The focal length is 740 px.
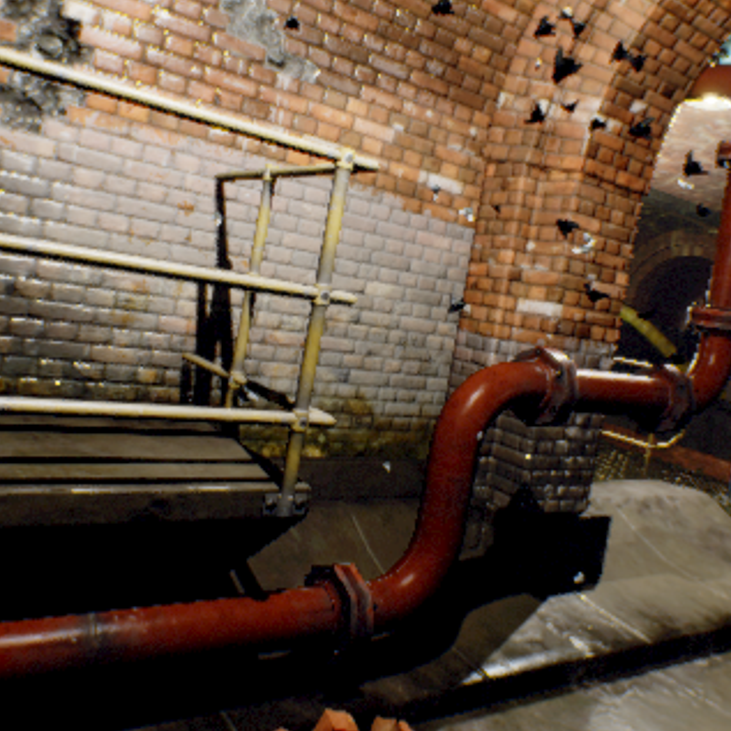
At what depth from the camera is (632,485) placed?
6.60m

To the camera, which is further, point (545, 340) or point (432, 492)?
point (545, 340)

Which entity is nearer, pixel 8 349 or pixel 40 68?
pixel 40 68

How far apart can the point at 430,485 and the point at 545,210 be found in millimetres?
2127

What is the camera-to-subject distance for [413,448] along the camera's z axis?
495 cm

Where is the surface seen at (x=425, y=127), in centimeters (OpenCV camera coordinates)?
(37, -149, 445)

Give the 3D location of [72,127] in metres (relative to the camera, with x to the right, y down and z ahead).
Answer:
(-1.37, -1.12, 3.34)

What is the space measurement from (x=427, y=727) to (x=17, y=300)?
2596 millimetres

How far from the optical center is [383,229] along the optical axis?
4.47m

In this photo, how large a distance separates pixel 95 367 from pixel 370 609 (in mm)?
1768

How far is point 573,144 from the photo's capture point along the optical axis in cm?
438

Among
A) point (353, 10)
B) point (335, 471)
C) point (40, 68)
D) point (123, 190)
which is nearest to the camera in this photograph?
point (40, 68)

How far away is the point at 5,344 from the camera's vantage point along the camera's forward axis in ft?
11.1

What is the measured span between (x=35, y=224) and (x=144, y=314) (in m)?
0.68

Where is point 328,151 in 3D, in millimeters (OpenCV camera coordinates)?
(-133, -770, 2554)

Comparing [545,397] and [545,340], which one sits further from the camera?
[545,340]

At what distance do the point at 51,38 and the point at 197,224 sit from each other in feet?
3.59

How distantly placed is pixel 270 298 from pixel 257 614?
6.06 ft

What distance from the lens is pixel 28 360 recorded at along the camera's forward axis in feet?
11.4

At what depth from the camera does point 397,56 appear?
4184 mm

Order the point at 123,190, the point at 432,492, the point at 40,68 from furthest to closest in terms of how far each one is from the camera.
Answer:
the point at 123,190 > the point at 432,492 > the point at 40,68

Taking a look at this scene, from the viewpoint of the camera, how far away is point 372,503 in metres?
4.60

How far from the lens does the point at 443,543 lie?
10.8 feet
